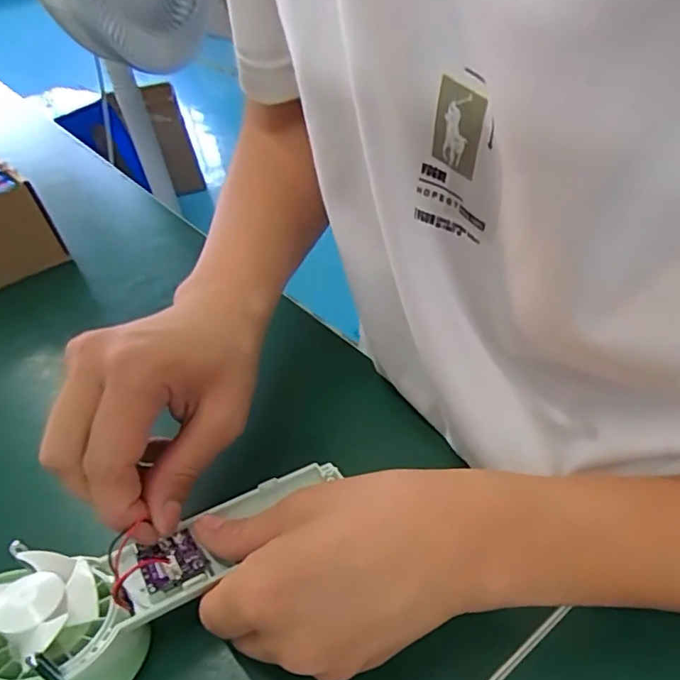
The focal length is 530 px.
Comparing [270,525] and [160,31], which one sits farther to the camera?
[160,31]

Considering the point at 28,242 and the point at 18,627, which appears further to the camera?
the point at 28,242

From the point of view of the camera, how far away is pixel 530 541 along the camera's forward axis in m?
0.183

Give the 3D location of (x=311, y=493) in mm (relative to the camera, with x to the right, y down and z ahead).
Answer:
(-12, 66, 220)

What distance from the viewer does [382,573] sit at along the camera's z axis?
0.178 m

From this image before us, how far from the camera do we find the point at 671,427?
0.702 ft

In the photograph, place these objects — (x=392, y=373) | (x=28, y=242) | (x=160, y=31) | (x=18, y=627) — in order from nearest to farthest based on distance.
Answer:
1. (x=18, y=627)
2. (x=392, y=373)
3. (x=28, y=242)
4. (x=160, y=31)

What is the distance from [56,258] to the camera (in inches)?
21.45

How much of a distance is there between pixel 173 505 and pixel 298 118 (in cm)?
25.8

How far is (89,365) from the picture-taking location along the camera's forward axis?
23.9 centimetres

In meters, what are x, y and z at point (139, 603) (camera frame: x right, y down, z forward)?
(-0.090, 0.119, 0.231)

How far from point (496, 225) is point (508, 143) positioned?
37mm

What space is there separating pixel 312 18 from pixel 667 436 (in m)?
0.238

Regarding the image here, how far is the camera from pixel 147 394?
232 mm

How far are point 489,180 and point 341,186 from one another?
0.102m

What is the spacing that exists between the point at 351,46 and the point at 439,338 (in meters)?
0.115

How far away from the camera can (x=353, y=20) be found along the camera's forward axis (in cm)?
21.6

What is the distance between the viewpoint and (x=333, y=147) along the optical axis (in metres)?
0.288

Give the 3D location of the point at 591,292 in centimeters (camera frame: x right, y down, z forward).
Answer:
(8.5, -1.5, 17.7)

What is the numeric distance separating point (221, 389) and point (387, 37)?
15.5 cm

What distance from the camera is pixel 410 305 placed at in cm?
24.5

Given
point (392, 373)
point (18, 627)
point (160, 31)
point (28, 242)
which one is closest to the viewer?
point (18, 627)

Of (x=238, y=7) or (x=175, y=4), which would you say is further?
(x=175, y=4)
